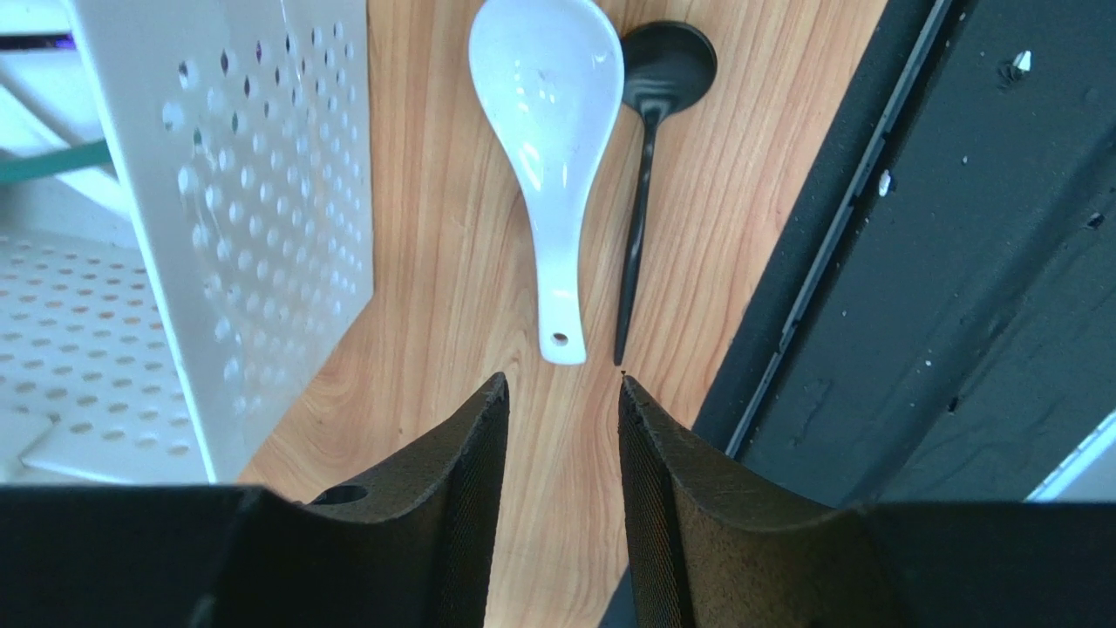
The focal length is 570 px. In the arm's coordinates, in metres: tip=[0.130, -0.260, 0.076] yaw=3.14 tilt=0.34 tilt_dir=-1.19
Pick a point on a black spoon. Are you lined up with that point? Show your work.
Black spoon: pixel (668, 49)
Spot straight below the gripper: (591, 269)
Offset right in the picture ≈ 0.021 m
Offset up in the picture ≈ 0.076 m
Picture right, in the arm's axes = (cos(yaw), sin(yaw)) = (cos(3.14), sin(3.14)) = (-1.000, 0.002)
Picture up, in the arm's axes = (-sin(yaw), cos(yaw)) = (-0.002, -1.000)
Move = offset right × picture right + offset up × picture up = 0.021 × (-1.000, 0.002) + 0.076 × (-0.002, -1.000) = (-0.021, -0.076) m
Target = tip + move = (0.130, -0.260) + (-0.021, -0.076) = (0.109, -0.336) m
Distance to move = √((-0.021)² + (-0.076)²) = 0.079 m
Lined up (within 0.02 m)? 0.079 ≥ 0.02, so no
